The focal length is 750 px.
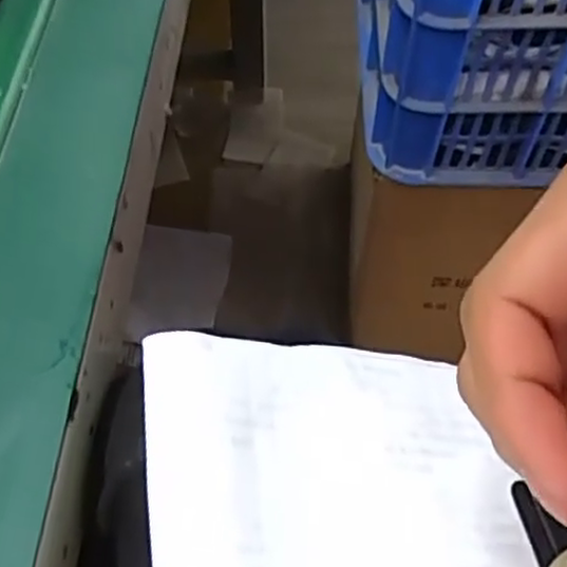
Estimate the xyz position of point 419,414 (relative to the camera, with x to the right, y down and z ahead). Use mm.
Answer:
(47, 45, 273)

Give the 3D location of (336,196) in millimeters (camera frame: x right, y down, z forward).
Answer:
(80, -134, 1155)

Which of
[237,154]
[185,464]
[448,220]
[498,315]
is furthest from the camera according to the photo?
[237,154]

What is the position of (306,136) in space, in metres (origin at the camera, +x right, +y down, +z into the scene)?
(0.038, -0.241, 1.221)

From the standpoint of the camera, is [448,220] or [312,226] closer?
[448,220]

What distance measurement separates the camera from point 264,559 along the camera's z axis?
22.3 cm

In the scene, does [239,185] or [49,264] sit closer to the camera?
[49,264]

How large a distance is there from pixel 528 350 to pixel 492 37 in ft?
1.528

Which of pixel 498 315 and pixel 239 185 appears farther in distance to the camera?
pixel 239 185

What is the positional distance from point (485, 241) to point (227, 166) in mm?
522

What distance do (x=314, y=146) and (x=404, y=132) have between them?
560 millimetres

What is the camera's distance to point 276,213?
1.140 metres

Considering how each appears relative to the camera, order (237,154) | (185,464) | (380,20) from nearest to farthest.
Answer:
(185,464)
(380,20)
(237,154)

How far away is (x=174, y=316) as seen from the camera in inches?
44.22

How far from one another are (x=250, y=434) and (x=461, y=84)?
45.1cm

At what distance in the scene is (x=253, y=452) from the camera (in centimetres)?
23.9

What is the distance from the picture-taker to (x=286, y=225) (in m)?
1.131

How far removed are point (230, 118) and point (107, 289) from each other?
3.483 feet

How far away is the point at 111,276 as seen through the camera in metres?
0.284

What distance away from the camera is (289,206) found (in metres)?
1.146

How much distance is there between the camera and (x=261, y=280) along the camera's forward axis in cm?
112.1

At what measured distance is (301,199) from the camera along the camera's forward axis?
1.151m
